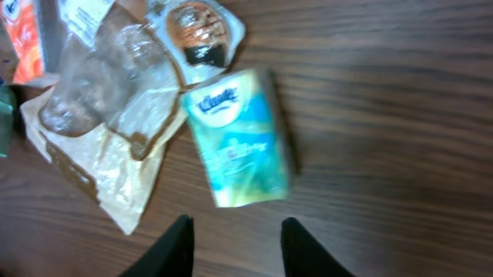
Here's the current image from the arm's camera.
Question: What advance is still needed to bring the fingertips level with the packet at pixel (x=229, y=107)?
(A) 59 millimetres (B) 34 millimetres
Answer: A

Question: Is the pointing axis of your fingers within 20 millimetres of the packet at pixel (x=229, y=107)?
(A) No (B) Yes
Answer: A

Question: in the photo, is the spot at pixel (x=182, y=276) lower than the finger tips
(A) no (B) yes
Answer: B

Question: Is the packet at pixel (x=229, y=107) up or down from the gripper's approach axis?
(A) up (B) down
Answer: A

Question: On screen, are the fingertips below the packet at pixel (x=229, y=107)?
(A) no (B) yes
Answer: B

